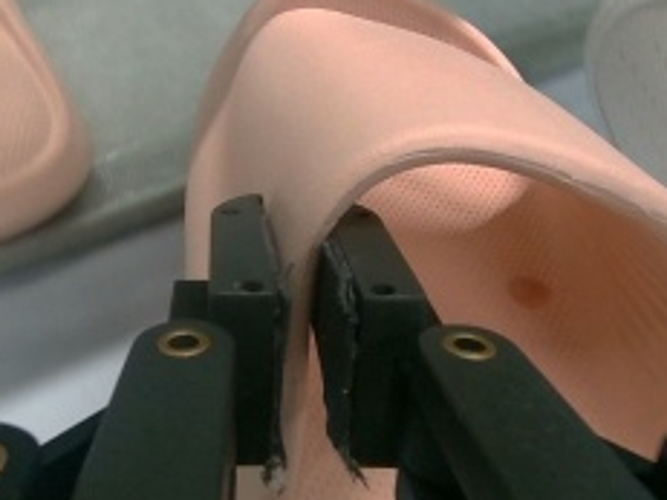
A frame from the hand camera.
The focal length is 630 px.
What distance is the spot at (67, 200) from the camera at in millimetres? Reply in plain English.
The range from the camera to the spot at (67, 200) is 193 millimeters.
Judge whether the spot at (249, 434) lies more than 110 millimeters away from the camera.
Nope.
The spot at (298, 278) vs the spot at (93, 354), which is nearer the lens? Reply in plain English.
When the spot at (298, 278) and the spot at (93, 354) are compared by distance to the camera, the closer is the spot at (298, 278).
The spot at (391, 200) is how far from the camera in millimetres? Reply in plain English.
Measured from the camera, the spot at (391, 200) is 180 millimeters away.
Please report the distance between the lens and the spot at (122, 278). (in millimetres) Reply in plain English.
Looking through the camera, the spot at (122, 278) is about 196 millimeters away.
